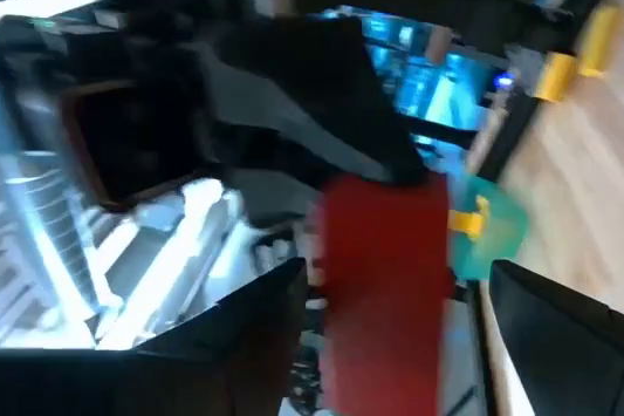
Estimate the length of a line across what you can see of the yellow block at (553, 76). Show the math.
Actual span ≈ 3.9 cm
Edges: (542, 72), (570, 82)
Span in pixels = √((570 − 542)² + (82 − 72)²) = 30 px
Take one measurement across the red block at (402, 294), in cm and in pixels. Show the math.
Actual span ≈ 2.9 cm
Edges: (327, 295), (450, 294)
Span in pixels = √((450 − 327)² + (295 − 294)²) = 123 px
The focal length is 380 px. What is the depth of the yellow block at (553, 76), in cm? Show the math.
Depth = focal length × actual span / span in pixels = 380 × 3.9 / 30 = 49.4 cm
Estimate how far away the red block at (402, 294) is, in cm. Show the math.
Depth = focal length × actual span / span in pixels = 380 × 2.9 / 123 = 9.0 cm
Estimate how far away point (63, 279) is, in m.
2.752
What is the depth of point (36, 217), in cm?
242.7
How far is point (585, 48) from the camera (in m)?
0.484
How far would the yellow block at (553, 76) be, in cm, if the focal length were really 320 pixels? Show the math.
Depth = focal length × actual span / span in pixels = 320 × 3.9 / 30 = 41.6 cm
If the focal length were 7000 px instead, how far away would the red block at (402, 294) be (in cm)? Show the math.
Depth = focal length × actual span / span in pixels = 7000 × 2.9 / 123 = 165.0 cm
